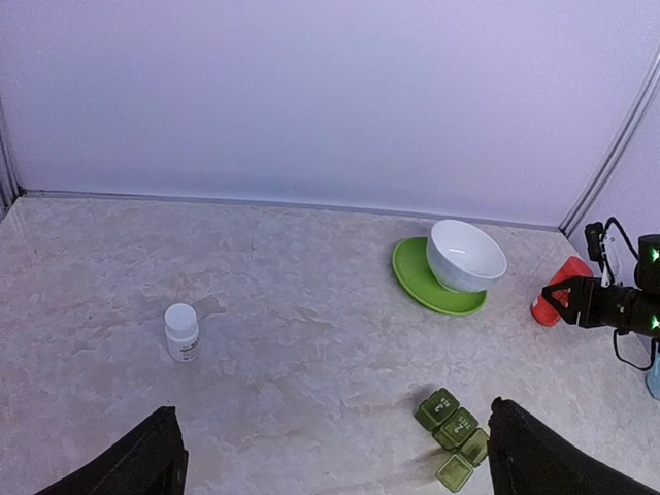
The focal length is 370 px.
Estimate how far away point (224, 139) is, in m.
0.50
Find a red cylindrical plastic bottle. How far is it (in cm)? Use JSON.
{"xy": [543, 314], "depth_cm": 48.8}
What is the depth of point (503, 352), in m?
0.44
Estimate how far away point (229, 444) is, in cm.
28.0
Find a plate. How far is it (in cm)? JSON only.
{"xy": [416, 277], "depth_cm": 49.6}
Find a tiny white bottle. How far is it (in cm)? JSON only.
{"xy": [182, 327], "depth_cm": 29.5}
